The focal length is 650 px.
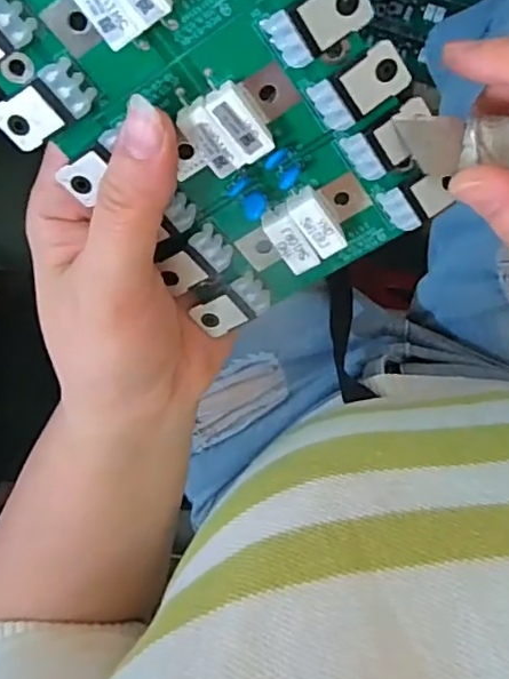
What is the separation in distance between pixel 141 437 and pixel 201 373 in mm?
35

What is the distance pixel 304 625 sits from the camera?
225mm

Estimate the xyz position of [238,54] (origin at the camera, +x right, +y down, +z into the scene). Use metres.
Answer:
(-0.004, -0.082, 0.174)

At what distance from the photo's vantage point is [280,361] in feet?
1.700

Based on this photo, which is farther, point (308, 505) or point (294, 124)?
point (308, 505)

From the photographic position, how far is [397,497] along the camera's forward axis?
250 millimetres

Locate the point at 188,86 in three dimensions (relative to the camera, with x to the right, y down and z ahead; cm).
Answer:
(-1.9, -7.5, 17.9)

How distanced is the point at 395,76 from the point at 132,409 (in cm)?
13.6

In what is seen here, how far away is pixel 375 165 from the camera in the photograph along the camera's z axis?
19.4 cm

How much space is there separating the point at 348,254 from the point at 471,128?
2.29 inches

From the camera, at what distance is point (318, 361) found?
0.517m

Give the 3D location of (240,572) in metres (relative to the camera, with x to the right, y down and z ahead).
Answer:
(-0.005, 0.079, 0.245)

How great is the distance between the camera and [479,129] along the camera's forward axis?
0.189 meters

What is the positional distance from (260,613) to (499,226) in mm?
148

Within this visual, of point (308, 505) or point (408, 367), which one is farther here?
point (408, 367)

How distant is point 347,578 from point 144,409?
8.9cm

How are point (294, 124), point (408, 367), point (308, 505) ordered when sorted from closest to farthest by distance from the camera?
point (294, 124), point (308, 505), point (408, 367)

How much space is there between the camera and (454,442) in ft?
0.863

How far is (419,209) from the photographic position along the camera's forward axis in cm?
20.6

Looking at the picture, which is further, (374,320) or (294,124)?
(374,320)

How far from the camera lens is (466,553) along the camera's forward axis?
0.232 meters

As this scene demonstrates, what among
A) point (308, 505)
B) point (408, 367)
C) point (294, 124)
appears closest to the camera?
point (294, 124)
